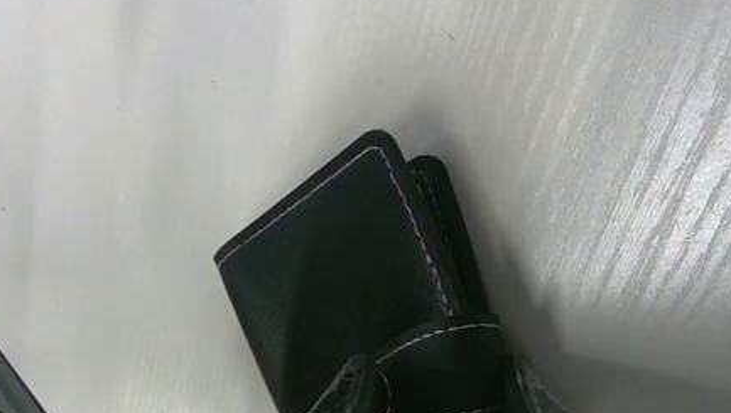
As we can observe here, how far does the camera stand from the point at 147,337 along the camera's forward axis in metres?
0.260

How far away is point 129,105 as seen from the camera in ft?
0.815

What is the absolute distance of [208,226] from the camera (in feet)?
0.737

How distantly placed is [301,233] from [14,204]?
0.206 m

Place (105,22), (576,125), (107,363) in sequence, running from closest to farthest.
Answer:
(576,125) → (105,22) → (107,363)

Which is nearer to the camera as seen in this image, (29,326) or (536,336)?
(536,336)

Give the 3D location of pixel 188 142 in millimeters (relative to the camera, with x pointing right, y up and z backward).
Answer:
(-52, 18, -227)

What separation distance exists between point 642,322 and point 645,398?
15 mm

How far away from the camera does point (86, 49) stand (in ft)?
0.868

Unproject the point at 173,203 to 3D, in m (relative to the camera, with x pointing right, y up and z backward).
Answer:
(-0.059, 0.000, -0.237)

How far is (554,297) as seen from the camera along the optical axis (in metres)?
0.140

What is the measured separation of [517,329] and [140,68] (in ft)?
0.501

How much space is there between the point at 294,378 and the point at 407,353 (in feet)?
0.141

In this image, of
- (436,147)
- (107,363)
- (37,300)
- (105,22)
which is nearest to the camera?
(436,147)

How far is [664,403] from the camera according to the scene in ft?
0.411

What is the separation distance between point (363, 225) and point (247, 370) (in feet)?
0.281

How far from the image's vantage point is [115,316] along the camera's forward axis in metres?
0.275

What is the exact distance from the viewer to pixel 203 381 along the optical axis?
23.7 cm

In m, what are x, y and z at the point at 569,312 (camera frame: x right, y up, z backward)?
(0.040, -0.021, -0.138)

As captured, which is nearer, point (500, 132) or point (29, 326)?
point (500, 132)

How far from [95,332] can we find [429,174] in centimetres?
18.6

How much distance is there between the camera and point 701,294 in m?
0.119

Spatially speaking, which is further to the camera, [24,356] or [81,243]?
[24,356]
